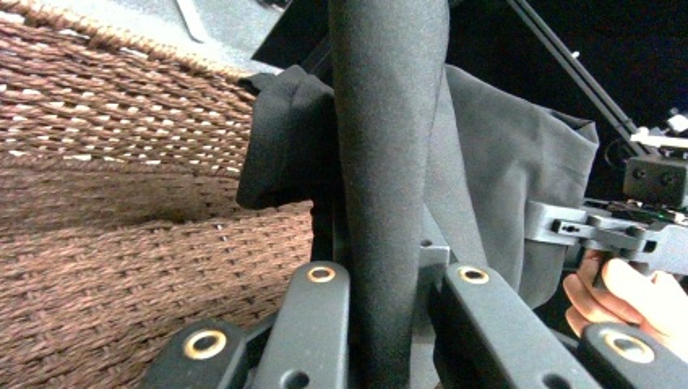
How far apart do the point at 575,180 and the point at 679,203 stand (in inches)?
3.22

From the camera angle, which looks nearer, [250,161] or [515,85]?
[250,161]

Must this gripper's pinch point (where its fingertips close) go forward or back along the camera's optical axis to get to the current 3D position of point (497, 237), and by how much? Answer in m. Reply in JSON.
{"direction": "forward", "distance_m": 0.101}

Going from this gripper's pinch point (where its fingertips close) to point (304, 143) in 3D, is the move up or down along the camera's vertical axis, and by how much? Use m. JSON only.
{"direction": "up", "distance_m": 0.025}

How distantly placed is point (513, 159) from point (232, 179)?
24.8 centimetres

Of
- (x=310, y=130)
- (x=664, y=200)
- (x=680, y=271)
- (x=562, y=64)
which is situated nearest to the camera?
(x=310, y=130)

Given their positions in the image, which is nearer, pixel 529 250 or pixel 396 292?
pixel 396 292

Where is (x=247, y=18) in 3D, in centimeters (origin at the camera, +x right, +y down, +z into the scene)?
(-53.7, -99.3, 197.6)

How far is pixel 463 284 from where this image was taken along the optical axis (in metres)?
0.07

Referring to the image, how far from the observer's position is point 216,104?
0.821 ft

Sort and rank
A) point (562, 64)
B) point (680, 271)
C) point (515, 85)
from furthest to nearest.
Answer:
point (515, 85) > point (562, 64) > point (680, 271)

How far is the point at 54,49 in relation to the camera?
0.17 meters

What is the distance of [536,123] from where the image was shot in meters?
0.21

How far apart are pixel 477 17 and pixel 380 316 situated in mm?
1432

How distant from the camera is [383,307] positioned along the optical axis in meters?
0.07

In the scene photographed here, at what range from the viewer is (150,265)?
0.24m

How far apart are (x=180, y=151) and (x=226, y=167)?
0.184ft

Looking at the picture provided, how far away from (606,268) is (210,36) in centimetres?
175.7

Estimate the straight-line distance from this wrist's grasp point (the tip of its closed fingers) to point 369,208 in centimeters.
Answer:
4.5

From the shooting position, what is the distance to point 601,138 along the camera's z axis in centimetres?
108.9

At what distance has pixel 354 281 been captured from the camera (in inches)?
3.07

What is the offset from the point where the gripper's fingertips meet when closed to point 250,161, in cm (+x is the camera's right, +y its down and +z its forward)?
(-4.5, -1.9, 1.9)

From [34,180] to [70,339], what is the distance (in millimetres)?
104

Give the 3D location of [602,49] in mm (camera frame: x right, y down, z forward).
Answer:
(788, -438, 1053)

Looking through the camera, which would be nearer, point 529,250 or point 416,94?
point 416,94

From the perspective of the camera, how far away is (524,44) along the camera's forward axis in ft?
3.83

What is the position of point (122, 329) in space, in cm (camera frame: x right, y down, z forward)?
(-13.2, 8.2, 20.9)
